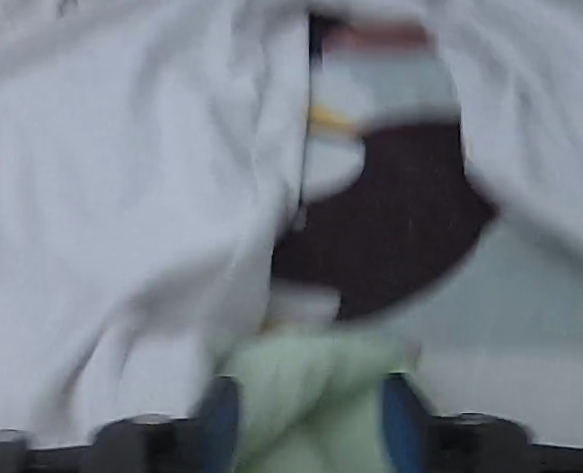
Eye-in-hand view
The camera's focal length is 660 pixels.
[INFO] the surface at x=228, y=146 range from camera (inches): 13.5
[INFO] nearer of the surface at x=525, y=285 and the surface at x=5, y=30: surface at x=525, y=285
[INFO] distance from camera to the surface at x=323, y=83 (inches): 14.7
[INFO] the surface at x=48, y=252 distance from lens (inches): 12.7
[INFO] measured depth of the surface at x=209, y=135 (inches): 13.8
